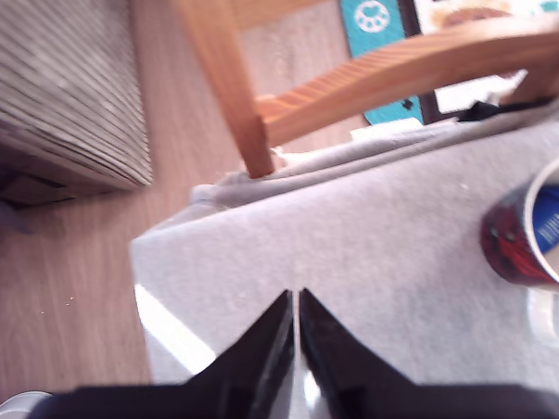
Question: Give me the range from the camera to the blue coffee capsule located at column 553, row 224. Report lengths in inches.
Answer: roughly 9.9 inches

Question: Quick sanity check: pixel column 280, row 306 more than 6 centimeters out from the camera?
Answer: yes

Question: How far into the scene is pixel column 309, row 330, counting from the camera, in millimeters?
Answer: roughly 102 millimeters

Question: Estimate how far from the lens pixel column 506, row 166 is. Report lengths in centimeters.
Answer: roughly 31.3 centimeters

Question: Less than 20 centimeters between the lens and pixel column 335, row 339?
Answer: yes

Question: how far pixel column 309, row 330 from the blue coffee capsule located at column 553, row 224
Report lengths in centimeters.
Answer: roughly 21.5 centimeters

